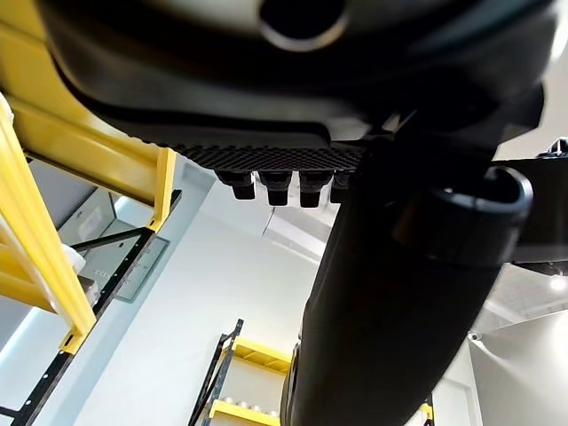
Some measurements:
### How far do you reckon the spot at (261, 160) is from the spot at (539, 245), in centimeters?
The spot at (261, 160) and the spot at (539, 245) sit about 10.4 cm from each other.

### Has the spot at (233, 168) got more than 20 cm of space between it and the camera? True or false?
False.

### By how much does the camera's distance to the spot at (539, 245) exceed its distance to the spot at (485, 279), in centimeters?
Compared with the spot at (485, 279), the spot at (539, 245) is farther from the lens by 4.3 cm.

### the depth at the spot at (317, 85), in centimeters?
The distance from the camera to the spot at (317, 85) is 4.5 cm.

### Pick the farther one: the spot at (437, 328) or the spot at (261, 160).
From the camera's viewpoint, the farther of the spot at (437, 328) and the spot at (261, 160) is the spot at (261, 160).

